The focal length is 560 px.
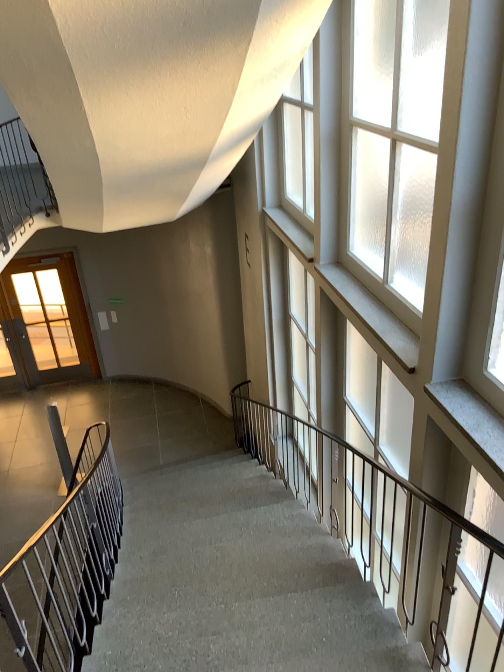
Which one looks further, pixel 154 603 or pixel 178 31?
pixel 154 603

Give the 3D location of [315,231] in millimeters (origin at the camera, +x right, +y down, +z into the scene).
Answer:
(509, -776, 4449)

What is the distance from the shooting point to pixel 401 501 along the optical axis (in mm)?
3186

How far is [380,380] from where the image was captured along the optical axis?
3.71 meters

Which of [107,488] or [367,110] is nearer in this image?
[367,110]

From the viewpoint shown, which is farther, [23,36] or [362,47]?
[362,47]

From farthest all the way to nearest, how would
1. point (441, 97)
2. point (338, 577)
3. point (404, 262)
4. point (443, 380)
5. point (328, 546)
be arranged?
1. point (328, 546)
2. point (338, 577)
3. point (404, 262)
4. point (443, 380)
5. point (441, 97)

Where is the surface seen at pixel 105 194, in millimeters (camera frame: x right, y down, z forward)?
(-1156, -1065, 4438)

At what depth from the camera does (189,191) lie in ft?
15.7

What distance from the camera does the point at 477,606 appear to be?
2.13 metres

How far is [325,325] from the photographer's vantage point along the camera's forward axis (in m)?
4.64

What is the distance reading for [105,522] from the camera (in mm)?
4008

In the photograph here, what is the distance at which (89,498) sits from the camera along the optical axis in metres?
3.87

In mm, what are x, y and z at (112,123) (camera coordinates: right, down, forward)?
(-755, -1124, 3066)

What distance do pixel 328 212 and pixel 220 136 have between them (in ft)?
3.13

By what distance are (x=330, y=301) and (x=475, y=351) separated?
6.05 feet

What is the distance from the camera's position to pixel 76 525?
125 inches

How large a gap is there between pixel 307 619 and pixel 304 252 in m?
2.84

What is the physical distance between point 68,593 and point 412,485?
1.79 metres

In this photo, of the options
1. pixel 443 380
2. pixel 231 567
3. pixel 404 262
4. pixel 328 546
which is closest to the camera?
pixel 443 380

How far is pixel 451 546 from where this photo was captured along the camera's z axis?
298 cm

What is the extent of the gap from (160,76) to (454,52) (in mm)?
1311

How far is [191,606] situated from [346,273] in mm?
2365
